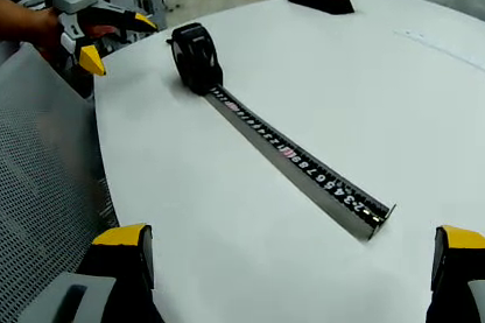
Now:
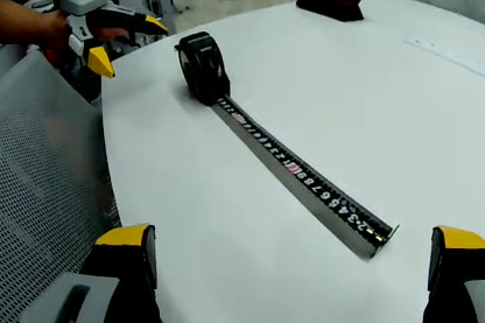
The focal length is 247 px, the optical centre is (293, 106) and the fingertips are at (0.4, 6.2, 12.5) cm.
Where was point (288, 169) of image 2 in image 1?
[283, 154]
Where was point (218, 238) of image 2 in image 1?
[214, 226]
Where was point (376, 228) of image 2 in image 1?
[373, 209]
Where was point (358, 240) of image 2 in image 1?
[355, 221]
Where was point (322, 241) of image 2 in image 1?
[319, 224]
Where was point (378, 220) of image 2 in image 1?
[374, 201]
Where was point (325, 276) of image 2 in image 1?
[323, 260]
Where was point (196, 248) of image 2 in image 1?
[192, 240]
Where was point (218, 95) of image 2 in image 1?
[211, 84]
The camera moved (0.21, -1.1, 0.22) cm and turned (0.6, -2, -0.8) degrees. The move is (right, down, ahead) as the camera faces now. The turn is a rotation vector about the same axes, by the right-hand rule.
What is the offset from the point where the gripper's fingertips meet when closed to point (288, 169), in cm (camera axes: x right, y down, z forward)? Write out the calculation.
In image 1: (283, 154)
Lens distortion: too large to triangulate
Estimated depth ≈ 21.2 cm
Right of the camera ≈ -0.4 cm
Down from the camera ≈ 5.6 cm
From the fingertips = (right, down, depth) − fingertips = (-0.4, 5.6, 21.2) − (0.4, 6.2, 12.5) = (-0.8, -0.6, 8.7) cm
Would closing now pinch that exact spot? no
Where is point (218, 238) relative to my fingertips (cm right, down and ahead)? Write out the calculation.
In image 1: (214, 226)
Lens distortion: too large to triangulate
Estimated depth ≈ 16.7 cm
Right of the camera ≈ -5.9 cm
Down from the camera ≈ 10.3 cm
From the fingertips = (right, down, depth) − fingertips = (-5.9, 10.3, 16.7) − (0.4, 6.2, 12.5) = (-6.3, 4.1, 4.2) cm
Would closing now pinch that exact spot? no
